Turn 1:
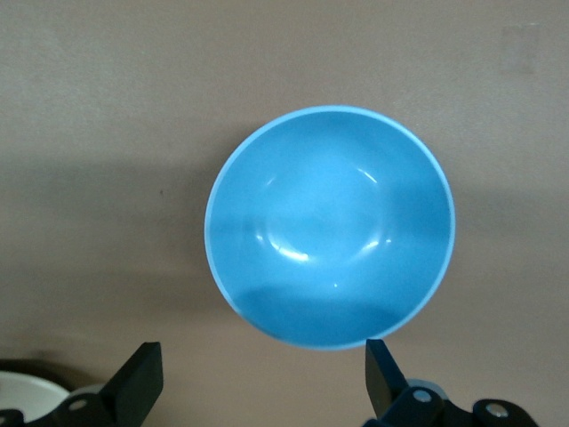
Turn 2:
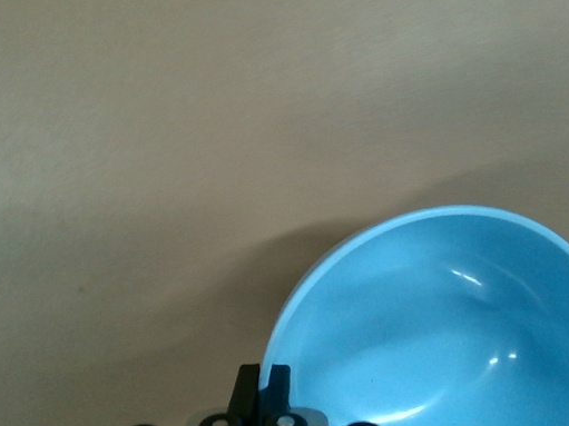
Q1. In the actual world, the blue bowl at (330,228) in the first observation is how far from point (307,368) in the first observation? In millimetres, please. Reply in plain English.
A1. Straight-line distance, the blue bowl at (330,228) in the first observation to point (307,368) in the first observation: 111 mm.

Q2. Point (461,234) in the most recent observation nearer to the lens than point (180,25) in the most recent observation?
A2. Yes.

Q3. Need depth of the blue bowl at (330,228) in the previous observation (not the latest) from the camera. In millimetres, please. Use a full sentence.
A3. From the lens, the blue bowl at (330,228) in the previous observation (not the latest) is about 235 mm away.

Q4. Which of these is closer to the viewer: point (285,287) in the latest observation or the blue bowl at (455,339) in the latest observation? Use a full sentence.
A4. Of the blue bowl at (455,339) in the latest observation and point (285,287) in the latest observation, the one nearer the lens is the blue bowl at (455,339) in the latest observation.

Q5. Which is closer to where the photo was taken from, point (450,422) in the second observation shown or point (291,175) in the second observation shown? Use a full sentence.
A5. Of point (450,422) in the second observation shown and point (291,175) in the second observation shown, the one in front from the camera's view is point (450,422) in the second observation shown.

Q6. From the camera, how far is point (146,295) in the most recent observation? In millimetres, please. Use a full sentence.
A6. Along the camera's viewing axis, point (146,295) in the most recent observation is 212 mm out.

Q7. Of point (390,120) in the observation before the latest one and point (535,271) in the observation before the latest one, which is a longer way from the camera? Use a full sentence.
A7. Given point (390,120) in the observation before the latest one and point (535,271) in the observation before the latest one, the farther one from the lens is point (535,271) in the observation before the latest one.

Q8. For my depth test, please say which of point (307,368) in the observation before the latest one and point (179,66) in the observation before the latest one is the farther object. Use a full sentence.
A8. Of point (307,368) in the observation before the latest one and point (179,66) in the observation before the latest one, the one sitting further away is point (307,368) in the observation before the latest one.

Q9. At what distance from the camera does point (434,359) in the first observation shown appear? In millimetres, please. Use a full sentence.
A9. The depth of point (434,359) in the first observation shown is 263 mm.

